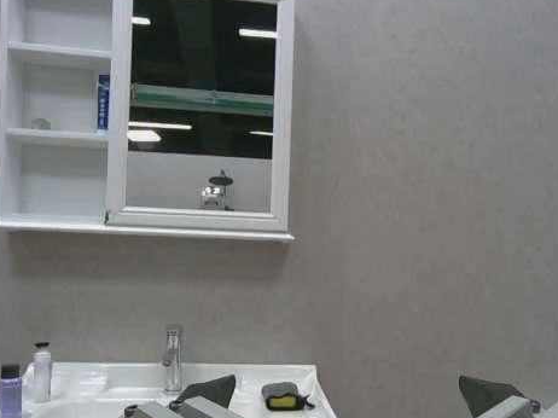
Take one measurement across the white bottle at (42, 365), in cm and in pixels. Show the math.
Physical size ≈ 14.8 cm
Edge pixels: (42, 342), (42, 401)
Apparent size = 401 - 342 = 59 px
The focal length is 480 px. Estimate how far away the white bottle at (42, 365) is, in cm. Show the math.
Depth = focal length · physical size / apparent size = 480 · 14.8 / 59 = 120.4 cm
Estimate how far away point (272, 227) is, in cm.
130.5
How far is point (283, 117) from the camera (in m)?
1.306
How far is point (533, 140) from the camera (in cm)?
153.4
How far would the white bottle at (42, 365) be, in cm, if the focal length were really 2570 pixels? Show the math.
Depth = focal length · physical size / apparent size = 2570 · 14.8 / 59 = 644.7 cm
